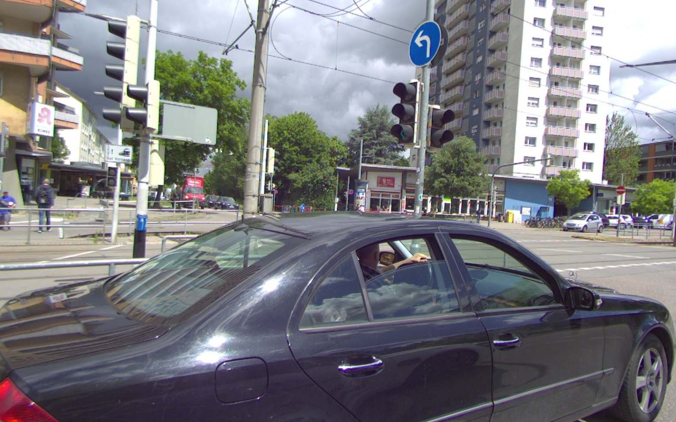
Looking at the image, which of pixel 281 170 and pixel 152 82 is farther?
pixel 281 170

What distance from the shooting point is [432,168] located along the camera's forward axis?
4856 centimetres

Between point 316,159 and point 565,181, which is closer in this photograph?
point 565,181

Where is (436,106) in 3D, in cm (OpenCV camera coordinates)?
(137, -141, 606)

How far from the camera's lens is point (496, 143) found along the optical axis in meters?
66.1

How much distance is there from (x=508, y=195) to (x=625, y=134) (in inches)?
1490

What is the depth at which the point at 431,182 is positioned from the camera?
48.7 metres

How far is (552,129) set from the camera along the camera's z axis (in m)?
63.3

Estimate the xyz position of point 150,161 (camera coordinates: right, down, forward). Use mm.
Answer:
(-2528, -638, 5587)

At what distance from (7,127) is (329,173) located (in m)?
41.6

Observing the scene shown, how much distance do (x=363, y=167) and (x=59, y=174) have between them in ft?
119

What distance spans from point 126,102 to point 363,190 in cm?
4373

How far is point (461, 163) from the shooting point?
47554 millimetres

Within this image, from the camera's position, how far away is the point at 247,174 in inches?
395

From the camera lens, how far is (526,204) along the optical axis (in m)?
53.6

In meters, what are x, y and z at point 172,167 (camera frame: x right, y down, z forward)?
(-11.49, -2.89, 28.82)

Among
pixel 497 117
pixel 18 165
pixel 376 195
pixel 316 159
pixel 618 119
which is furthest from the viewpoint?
pixel 618 119

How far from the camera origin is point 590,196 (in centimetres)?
5654

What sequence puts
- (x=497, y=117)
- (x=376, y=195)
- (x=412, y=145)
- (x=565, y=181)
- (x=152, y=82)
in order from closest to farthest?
1. (x=152, y=82)
2. (x=412, y=145)
3. (x=565, y=181)
4. (x=376, y=195)
5. (x=497, y=117)

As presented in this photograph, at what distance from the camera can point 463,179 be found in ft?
151

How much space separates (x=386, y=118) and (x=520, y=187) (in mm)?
27190

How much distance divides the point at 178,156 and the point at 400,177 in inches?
1387
